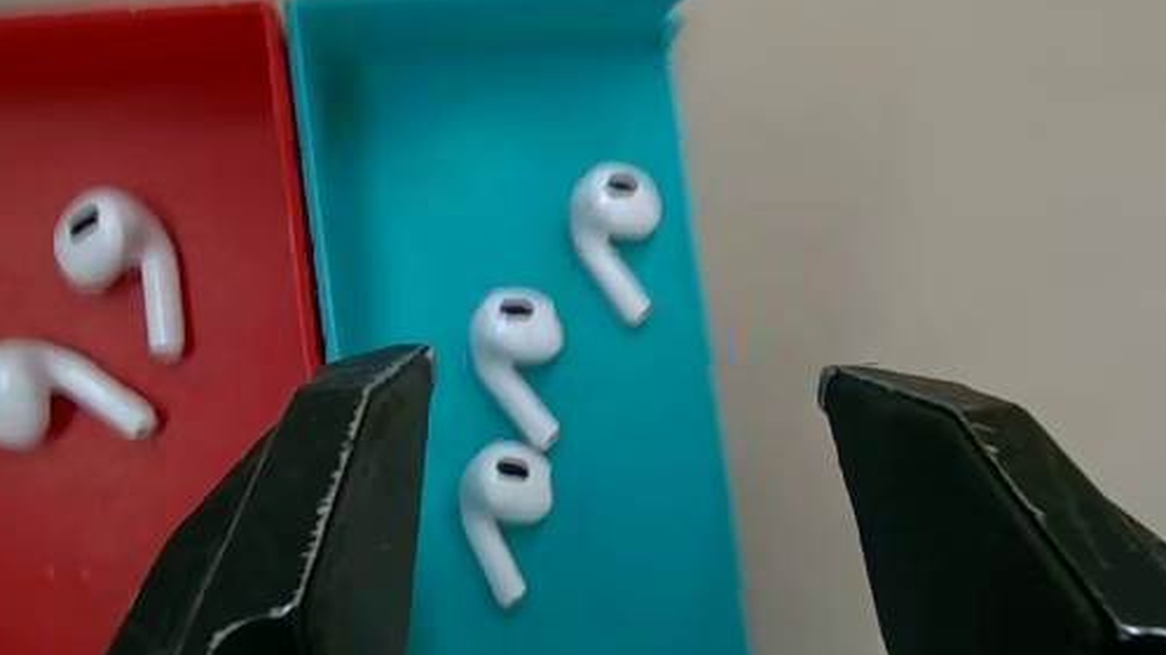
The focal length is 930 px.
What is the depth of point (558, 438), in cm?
17.5
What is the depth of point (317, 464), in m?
0.070
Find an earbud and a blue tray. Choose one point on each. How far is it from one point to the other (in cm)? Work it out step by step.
Earbud: at (106, 235), depth ≈ 15.8 cm
Blue tray: at (455, 106), depth ≈ 17.3 cm
Offset in the image plane ≈ 6.4 cm
Depth offset = 17.3 - 15.8 = 1.5 cm
Straight-line distance = sqrt(offset in the image plane^2 + depth offset^2) = sqrt(6.4^2 + 1.5^2) = 6.6 cm
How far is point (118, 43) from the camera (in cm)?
15.3
